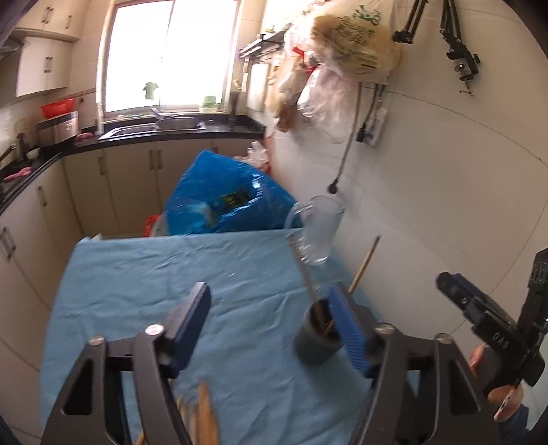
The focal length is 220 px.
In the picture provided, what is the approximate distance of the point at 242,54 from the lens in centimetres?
132.3

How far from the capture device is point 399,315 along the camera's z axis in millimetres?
471

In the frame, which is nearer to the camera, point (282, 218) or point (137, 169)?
point (282, 218)

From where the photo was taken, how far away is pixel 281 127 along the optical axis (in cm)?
97.8

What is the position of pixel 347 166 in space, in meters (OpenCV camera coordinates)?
(0.237, -0.182, 0.659)

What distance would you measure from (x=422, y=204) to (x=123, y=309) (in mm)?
668

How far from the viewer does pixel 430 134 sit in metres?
0.365

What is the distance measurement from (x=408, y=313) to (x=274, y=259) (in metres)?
0.380

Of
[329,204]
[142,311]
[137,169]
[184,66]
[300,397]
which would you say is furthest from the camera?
[184,66]

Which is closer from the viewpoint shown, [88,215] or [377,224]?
[377,224]

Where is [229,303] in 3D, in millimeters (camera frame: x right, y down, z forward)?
(-84, 153, 388)

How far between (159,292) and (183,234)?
32.3 cm

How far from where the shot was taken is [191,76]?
144.1 centimetres

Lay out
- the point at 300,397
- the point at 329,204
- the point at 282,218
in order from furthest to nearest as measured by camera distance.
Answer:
the point at 282,218 > the point at 329,204 > the point at 300,397

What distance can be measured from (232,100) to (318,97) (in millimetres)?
1263

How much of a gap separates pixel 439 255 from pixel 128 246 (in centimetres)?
72.8

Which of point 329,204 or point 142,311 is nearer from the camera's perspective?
point 142,311

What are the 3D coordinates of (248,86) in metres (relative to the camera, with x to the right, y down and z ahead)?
(-0.194, -1.078, 1.463)

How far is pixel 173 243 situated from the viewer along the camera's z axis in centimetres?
48.9

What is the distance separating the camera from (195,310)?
9.1 centimetres

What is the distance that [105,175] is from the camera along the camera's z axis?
108.9cm

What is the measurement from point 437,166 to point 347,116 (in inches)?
12.73

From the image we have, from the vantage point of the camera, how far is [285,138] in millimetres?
1064
